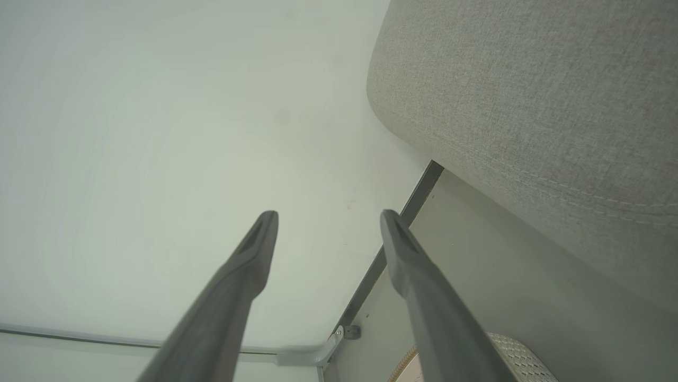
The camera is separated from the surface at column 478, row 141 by 21.3 centimetres.
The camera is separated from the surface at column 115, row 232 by 59.5 centimetres.
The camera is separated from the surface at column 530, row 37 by 16.5 centimetres.
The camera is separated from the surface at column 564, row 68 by 14.6 centimetres.
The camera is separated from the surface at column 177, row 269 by 68.5 centimetres.
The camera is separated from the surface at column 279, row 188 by 62.1 centimetres.
